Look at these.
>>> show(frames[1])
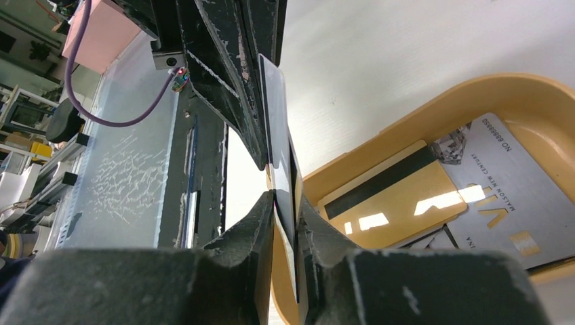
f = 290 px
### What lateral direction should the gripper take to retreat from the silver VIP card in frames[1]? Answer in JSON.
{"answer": "left"}

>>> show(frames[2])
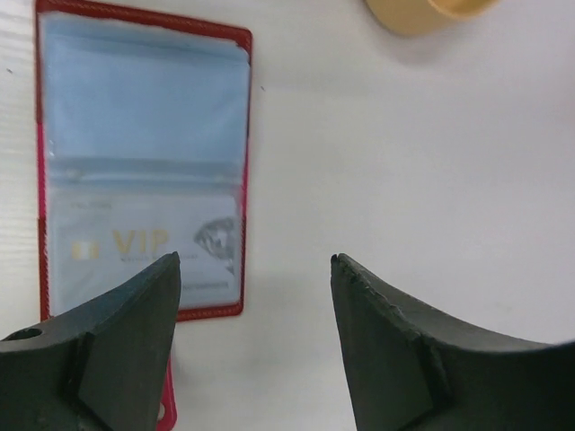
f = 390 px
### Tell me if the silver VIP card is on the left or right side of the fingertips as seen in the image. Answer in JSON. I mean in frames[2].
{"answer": "left"}

